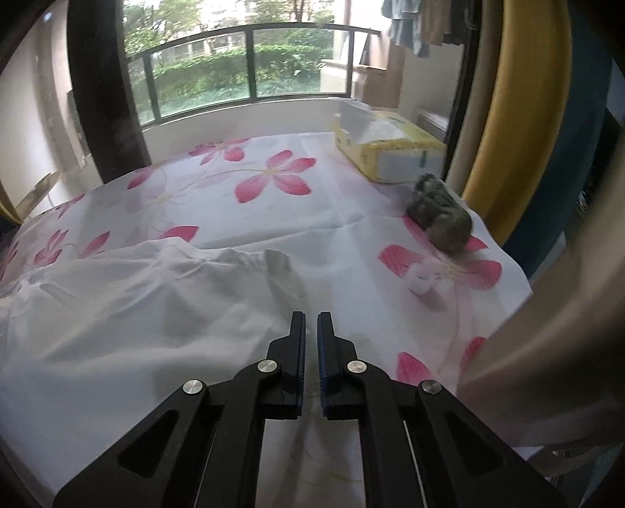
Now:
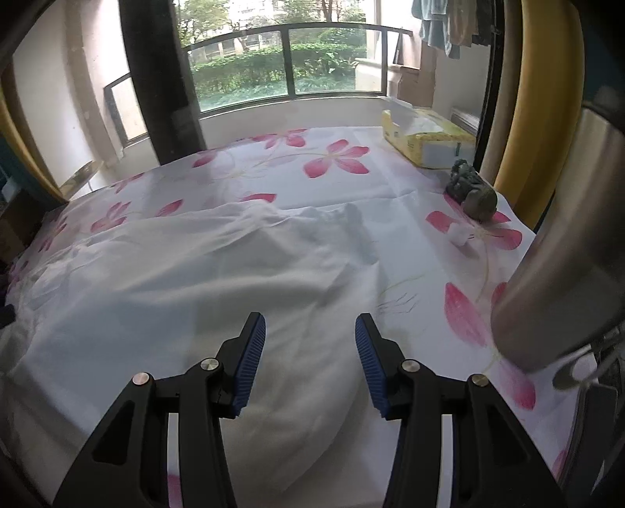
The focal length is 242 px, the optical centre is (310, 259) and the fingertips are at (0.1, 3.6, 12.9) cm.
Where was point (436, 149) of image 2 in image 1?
[396, 160]
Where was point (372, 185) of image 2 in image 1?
[314, 210]
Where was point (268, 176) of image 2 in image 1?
[195, 201]
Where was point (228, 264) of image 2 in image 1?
[136, 329]
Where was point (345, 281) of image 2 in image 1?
[264, 354]
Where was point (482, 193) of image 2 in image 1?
[454, 219]
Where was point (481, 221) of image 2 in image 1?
[452, 253]
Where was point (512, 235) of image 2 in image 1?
[490, 268]
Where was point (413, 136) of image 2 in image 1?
[367, 144]
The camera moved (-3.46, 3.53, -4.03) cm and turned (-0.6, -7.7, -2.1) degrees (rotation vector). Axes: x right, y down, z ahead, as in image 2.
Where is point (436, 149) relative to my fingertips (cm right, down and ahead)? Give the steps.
Match in image 1: (396, 160)
Lens distortion: too large to triangulate
Estimated depth ≈ 23.4 cm
Right of the camera ≈ 14.8 cm
Down from the camera ≈ -13.0 cm
Offset = (right, down, depth) - fingertips = (14.8, -13.0, 23.4) - (0.1, 3.6, 12.9) = (14.7, -16.6, 10.5) cm
Between the fingers? no
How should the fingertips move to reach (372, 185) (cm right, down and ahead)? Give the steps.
Match in image 1: (314, 210)
Lens distortion: too large to triangulate
Estimated depth ≈ 24.1 cm
Right of the camera ≈ 6.6 cm
Down from the camera ≈ -7.9 cm
Offset = (right, down, depth) - fingertips = (6.6, -7.9, 24.1) - (0.1, 3.6, 12.9) = (6.5, -11.5, 11.2) cm
Between the fingers? no
